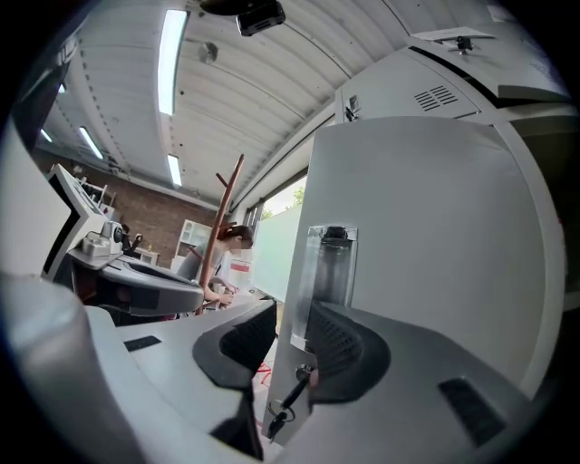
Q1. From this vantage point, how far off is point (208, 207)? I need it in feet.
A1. 13.0 feet

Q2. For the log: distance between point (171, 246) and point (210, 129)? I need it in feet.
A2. 11.6 feet

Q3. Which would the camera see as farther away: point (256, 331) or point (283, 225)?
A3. Point (283, 225)

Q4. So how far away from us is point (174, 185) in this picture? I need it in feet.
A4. 10.6 feet

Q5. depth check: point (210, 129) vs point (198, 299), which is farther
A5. Point (210, 129)

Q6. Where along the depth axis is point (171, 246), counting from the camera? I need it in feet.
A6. 10.9 feet

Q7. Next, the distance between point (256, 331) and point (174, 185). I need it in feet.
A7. 16.3 feet

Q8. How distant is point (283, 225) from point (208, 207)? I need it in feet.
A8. 10.6 feet

